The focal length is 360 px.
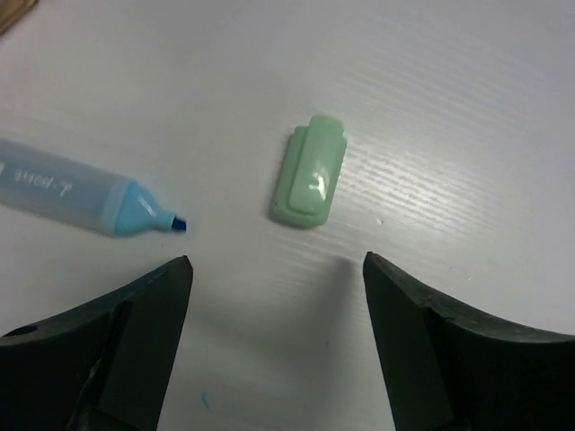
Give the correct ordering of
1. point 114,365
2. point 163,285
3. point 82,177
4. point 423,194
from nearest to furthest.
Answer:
point 114,365 < point 163,285 < point 82,177 < point 423,194

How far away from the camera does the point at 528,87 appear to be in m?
0.177

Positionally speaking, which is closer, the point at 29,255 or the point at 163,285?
the point at 163,285

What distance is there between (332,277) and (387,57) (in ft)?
0.351

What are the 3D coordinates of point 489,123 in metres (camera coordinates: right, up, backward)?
(0.098, 0.047, -0.173)

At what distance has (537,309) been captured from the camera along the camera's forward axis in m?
0.172

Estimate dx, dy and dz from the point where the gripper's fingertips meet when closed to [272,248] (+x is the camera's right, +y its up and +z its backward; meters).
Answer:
(-0.002, 0.006, -0.007)

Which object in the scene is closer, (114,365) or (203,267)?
(114,365)

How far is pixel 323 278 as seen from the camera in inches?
6.25

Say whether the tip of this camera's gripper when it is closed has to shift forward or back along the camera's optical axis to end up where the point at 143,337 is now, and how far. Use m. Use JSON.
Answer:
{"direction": "back", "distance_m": 0.049}

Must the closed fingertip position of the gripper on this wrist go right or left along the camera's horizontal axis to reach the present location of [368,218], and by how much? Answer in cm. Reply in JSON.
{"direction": "right", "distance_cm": 4.2}

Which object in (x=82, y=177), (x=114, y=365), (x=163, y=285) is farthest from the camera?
(x=82, y=177)

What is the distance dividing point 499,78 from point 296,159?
11.6 centimetres

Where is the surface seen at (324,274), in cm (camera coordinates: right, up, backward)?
(1.6, -2.5, -15.9)

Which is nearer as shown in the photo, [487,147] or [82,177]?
[82,177]

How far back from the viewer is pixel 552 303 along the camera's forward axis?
0.567 feet

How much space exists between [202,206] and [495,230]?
0.456 ft

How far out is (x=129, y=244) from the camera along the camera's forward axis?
14.9 centimetres

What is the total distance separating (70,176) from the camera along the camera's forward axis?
0.138m

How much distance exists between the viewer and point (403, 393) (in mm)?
99

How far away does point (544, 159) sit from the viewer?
0.577 ft

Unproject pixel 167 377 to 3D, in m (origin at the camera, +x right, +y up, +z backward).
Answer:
(-0.041, -0.054, -0.119)

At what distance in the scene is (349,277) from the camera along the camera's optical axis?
16.0 centimetres

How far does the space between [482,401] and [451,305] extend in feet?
0.103

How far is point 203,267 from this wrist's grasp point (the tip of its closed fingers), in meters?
0.032

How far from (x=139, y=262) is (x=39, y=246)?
1.60 inches

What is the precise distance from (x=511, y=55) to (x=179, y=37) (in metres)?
0.162
